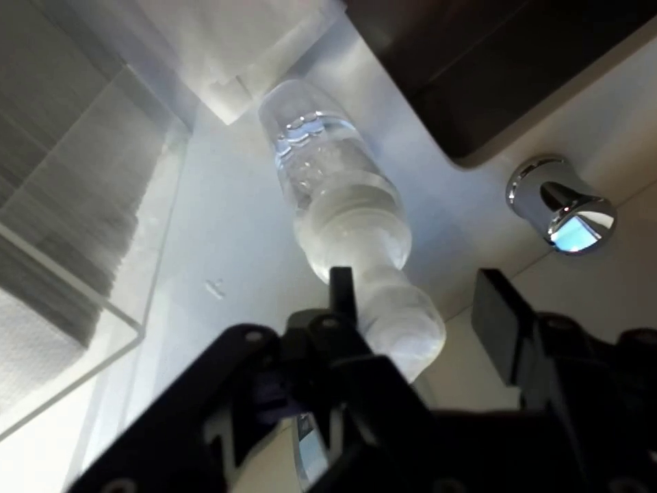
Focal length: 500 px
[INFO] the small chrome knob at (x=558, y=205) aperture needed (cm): 3.9
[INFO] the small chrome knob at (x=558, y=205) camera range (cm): 29.2
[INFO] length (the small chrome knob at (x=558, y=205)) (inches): 2.8
